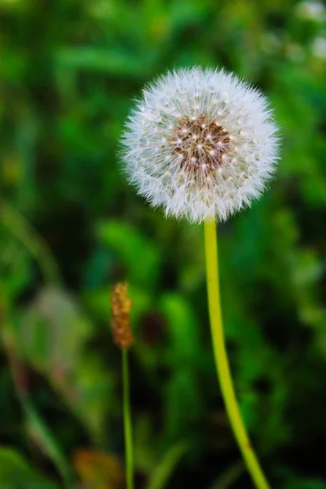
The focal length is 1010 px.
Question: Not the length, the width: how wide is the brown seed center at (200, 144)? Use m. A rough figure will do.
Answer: 0.02 m

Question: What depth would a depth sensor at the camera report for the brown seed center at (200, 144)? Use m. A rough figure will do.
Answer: 0.29 m

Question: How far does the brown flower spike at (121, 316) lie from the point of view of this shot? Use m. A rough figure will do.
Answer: 0.30 m

